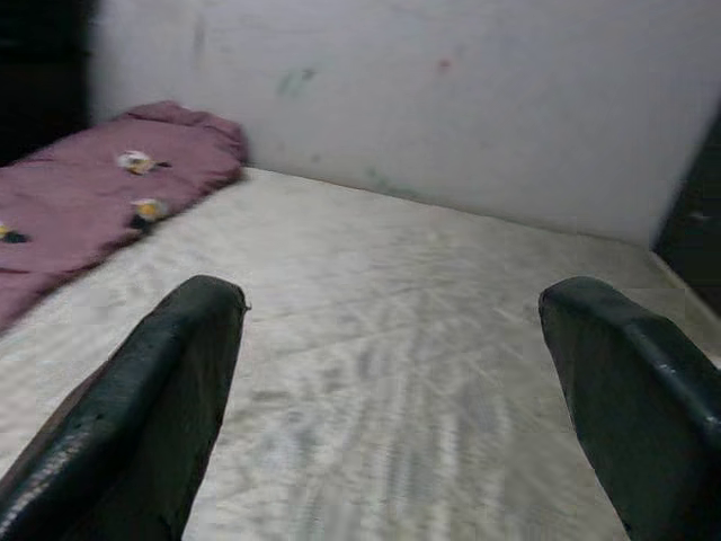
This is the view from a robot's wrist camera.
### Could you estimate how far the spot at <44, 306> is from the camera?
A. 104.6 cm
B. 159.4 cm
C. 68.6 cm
C.

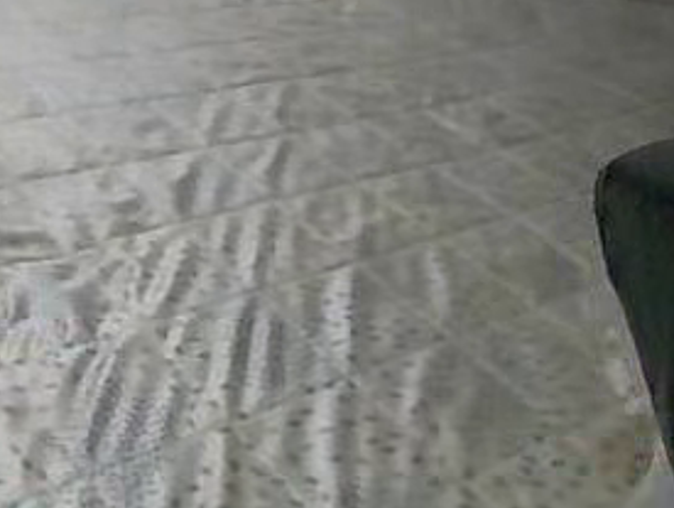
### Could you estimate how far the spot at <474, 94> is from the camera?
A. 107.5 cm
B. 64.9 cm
A.

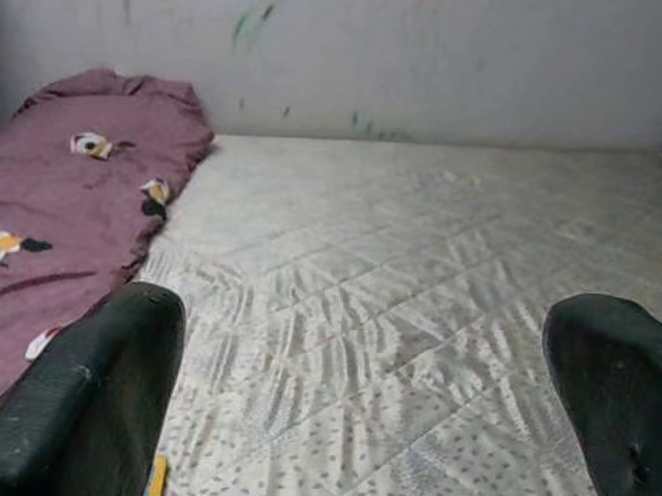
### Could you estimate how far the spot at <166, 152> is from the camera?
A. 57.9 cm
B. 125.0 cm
B.

